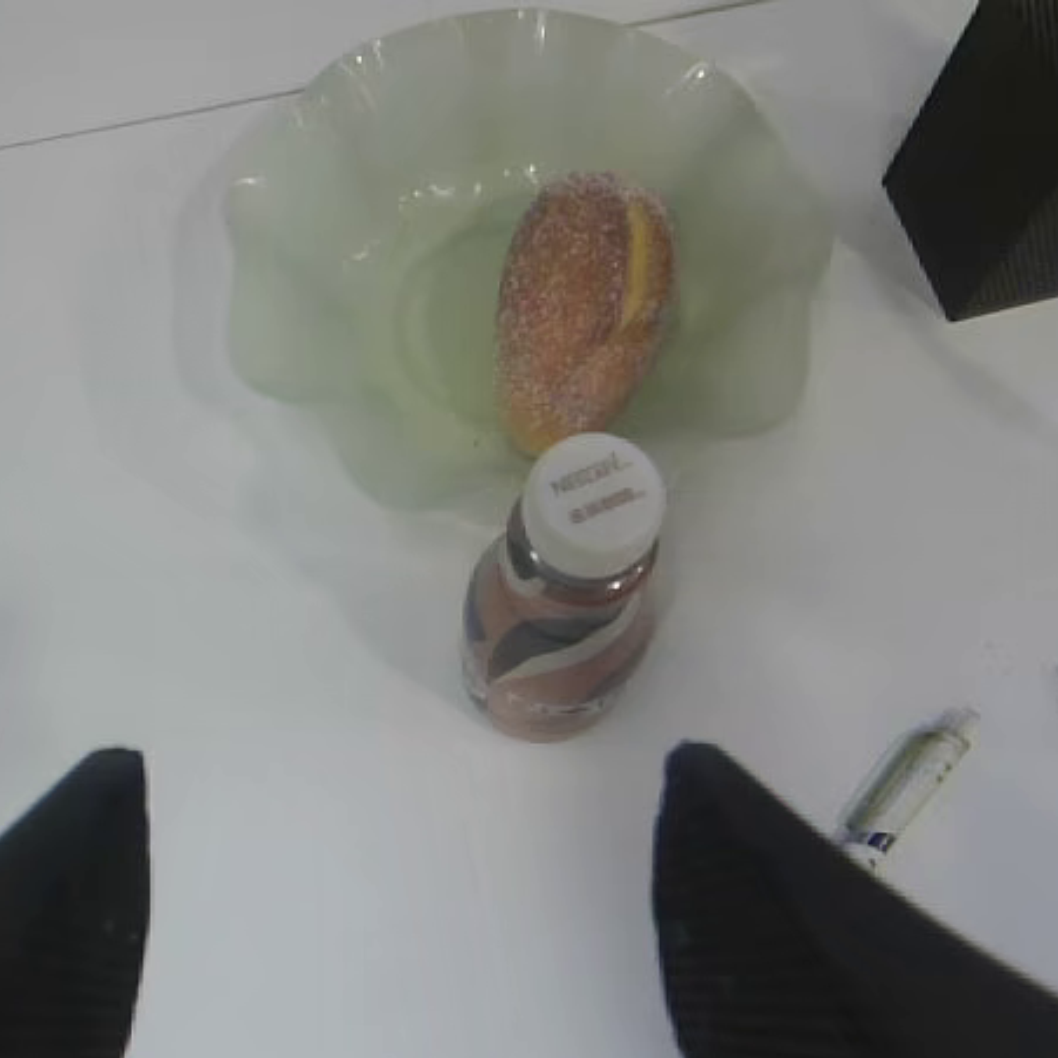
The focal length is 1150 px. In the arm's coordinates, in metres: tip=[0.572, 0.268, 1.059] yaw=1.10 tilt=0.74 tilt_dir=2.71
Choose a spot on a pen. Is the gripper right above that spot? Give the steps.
Pen: pixel (913, 768)
Spot straight below the gripper: (414, 933)
Offset right in the picture ≈ 0.168 m
Offset up in the picture ≈ 0.054 m
Picture right, in the arm's axes = (cos(yaw), sin(yaw)) = (cos(1.10), sin(1.10)) = (0.454, 0.891)
Picture up, in the arm's axes = (-sin(yaw), cos(yaw)) = (-0.891, 0.454)
Move = offset right × picture right + offset up × picture up = 0.168 × (0.454, 0.891) + 0.054 × (-0.891, 0.454) = (0.028, 0.174) m
Target = tip + move = (0.572, 0.268) + (0.028, 0.174) = (0.600, 0.442) m
Length of the move = √(0.028² + 0.174²) = 0.176 m
Lined up (within 0.02 m)? 0.176 ≥ 0.02, so no
